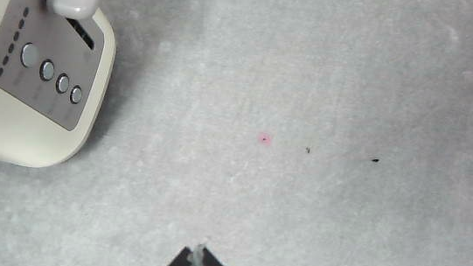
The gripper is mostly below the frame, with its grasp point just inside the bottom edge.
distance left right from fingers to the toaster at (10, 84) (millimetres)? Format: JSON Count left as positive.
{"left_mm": 109}
